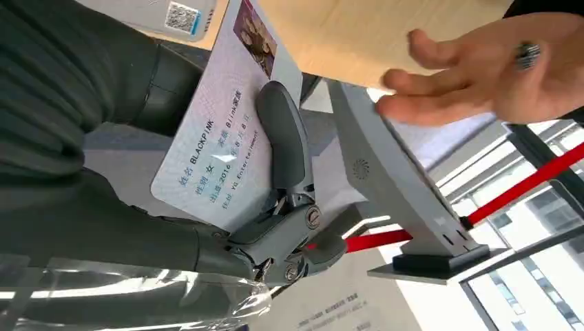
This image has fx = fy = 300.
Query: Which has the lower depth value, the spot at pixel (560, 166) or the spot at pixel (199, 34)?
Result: The spot at pixel (199, 34)
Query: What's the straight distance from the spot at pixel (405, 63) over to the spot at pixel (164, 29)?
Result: 34.3 cm
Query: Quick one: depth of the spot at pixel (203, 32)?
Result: 25.9 cm
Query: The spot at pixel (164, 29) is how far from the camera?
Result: 24.3 cm
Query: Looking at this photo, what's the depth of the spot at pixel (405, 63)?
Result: 44.4 cm
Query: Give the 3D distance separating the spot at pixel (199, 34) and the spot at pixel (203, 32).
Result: 0.4 cm
